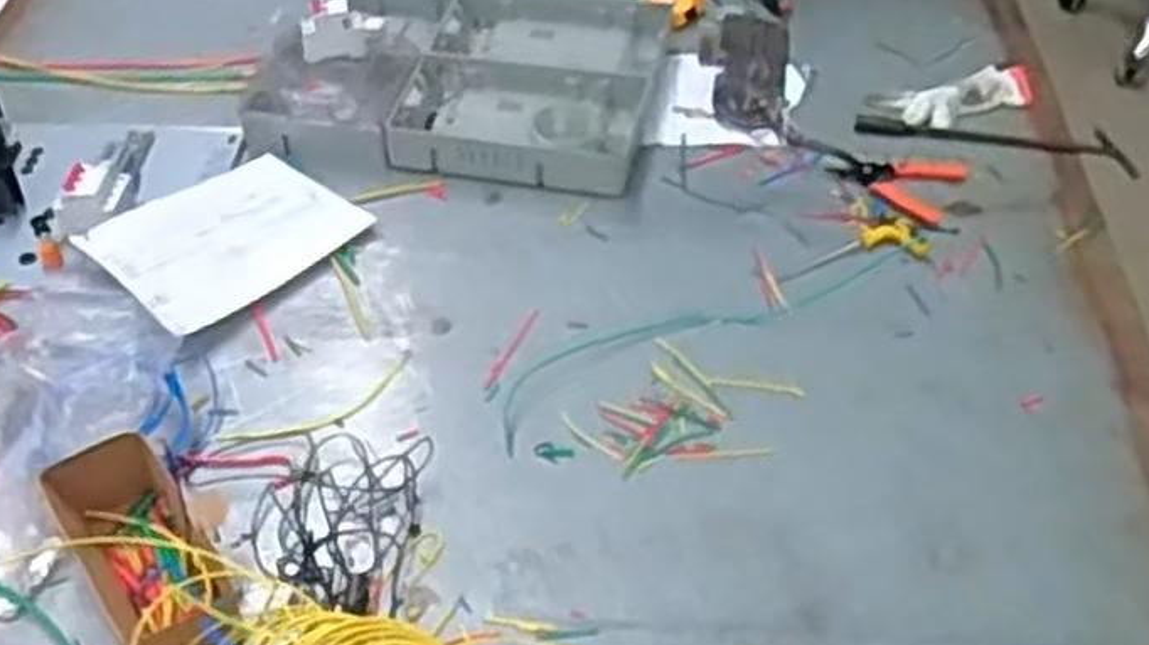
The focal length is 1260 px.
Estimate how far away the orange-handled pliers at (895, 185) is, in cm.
149.7
